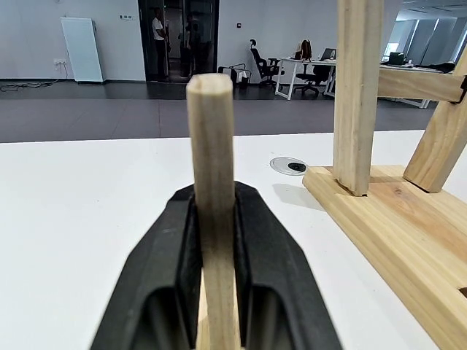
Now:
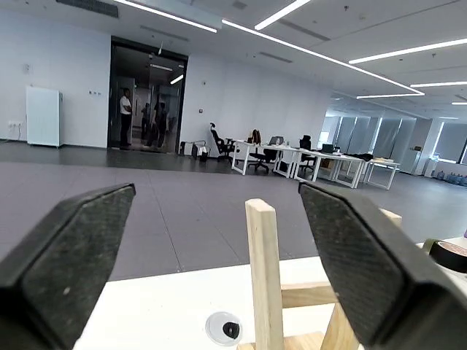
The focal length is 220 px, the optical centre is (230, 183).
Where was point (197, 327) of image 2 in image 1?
[261, 163]
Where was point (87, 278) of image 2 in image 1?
on the gripper
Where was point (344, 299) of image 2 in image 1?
on the gripper
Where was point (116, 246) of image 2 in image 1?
on the gripper
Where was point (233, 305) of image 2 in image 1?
[296, 155]
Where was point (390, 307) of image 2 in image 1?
on the gripper
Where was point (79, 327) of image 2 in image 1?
on the gripper
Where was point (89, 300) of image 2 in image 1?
on the gripper
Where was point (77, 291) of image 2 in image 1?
on the gripper
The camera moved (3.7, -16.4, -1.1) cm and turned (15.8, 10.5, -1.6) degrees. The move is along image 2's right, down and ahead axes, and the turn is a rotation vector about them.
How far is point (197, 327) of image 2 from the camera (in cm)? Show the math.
Same point in image 1: (261, 163)
Lens distortion: small
With the camera's turn undone = (261, 163) rotated by (-15.8, -10.5, 1.6) degrees = (220, 225)
Parallax in y = 225 − 327 = -102 px
Pixels from centre = 225 − 183 = 42 px
Depth = (focal length × move down − pixels from centre × move ahead) / parallax = (220 × (-16.4) − 42 × (-1.1)) / (-102) = (-3608 − (-46.2)) / (-102) = -3561.8 / (-102) = 34.9 cm
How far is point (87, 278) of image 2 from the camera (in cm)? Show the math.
Same point in image 1: it moves with the camera, so can't triangulate
Depth by eye ≈ 6.5 cm
